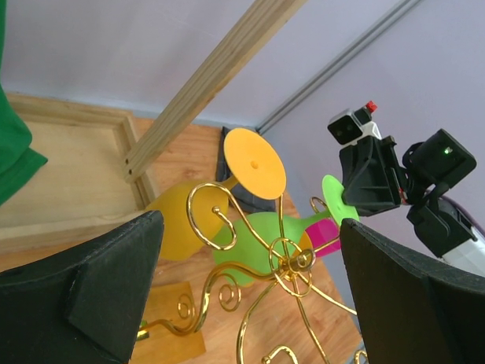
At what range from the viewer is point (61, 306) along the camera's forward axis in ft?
0.24

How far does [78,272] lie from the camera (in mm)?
81

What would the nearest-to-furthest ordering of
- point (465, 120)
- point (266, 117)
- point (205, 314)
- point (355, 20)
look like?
point (205, 314), point (465, 120), point (355, 20), point (266, 117)

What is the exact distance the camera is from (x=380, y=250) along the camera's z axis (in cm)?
10.2

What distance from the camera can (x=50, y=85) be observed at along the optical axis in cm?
57.9

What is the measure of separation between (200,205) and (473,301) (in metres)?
0.28

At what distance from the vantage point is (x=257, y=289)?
68.3 centimetres

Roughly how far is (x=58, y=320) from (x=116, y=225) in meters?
0.45

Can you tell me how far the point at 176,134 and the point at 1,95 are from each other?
9.60 inches

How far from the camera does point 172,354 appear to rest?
18.50 inches

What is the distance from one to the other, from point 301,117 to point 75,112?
2.210 ft

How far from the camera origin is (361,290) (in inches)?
4.65

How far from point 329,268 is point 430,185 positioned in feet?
1.89

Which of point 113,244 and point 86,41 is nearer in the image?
point 113,244

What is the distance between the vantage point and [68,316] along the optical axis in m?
0.08

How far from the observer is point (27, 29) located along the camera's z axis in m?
0.47

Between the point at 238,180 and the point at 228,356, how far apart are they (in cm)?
43.1

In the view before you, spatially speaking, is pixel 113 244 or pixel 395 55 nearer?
pixel 113 244

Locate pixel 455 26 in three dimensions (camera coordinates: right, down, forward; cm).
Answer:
(51.5, -37.8, 72.5)

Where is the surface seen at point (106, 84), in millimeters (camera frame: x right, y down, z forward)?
(-279, -199, 632)

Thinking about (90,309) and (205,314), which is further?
(205,314)

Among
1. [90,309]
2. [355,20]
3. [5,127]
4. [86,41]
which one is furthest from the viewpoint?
[355,20]

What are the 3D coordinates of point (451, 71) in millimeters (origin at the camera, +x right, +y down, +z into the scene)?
(512, -273, 733)
